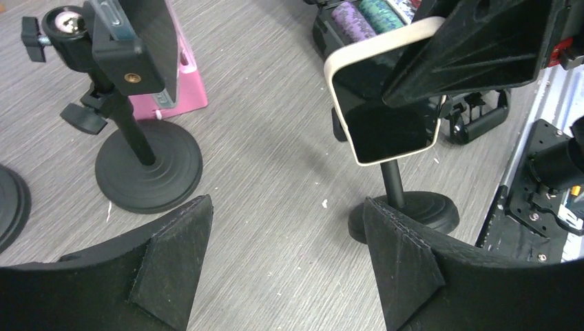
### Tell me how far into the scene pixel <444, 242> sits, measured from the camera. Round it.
About 0.09 metres.

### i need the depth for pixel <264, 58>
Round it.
About 0.43 metres.

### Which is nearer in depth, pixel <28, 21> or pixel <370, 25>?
Pixel <28, 21>.

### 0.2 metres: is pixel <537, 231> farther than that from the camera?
Yes.

